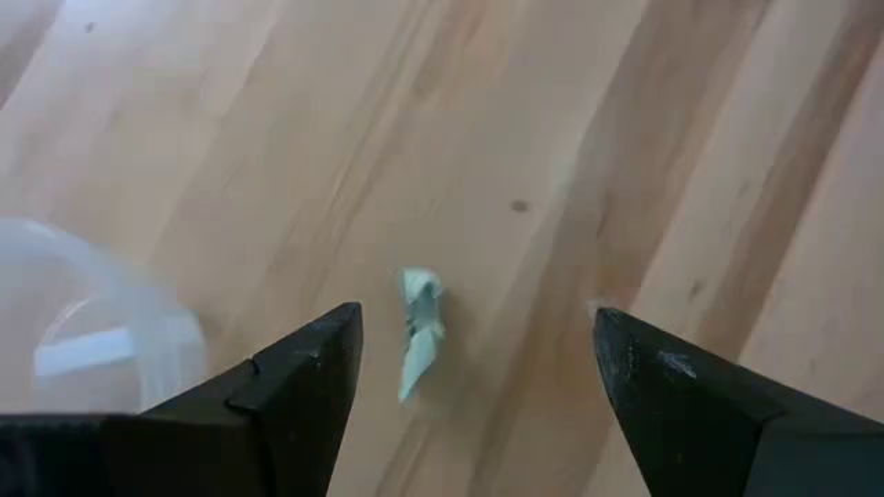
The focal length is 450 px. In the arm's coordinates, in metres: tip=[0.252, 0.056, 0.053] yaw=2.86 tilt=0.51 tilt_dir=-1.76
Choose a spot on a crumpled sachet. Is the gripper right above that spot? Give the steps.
Crumpled sachet: at (419, 333)
Spot straight below the gripper: (481, 328)
Gap right in the picture ≈ -0.023 m
Gap up in the picture ≈ -0.002 m
Picture right, in the arm's axes = (cos(yaw), sin(yaw)) = (cos(2.86), sin(2.86)) = (-0.961, 0.278)
Picture up, in the arm's axes = (-sin(yaw), cos(yaw)) = (-0.278, -0.961)
Move = gap right × picture right + gap up × picture up = -0.023 × (-0.961, 0.278) + (-0.002) × (-0.278, -0.961) = (0.023, -0.004) m
New position = tip + move = (0.252, 0.056) + (0.023, -0.004) = (0.275, 0.052) m
Distance to move = √(0.023² + (-0.004)²) = 0.023 m
Lined up (within 0.02 m)? 0.023 ≥ 0.02, so no
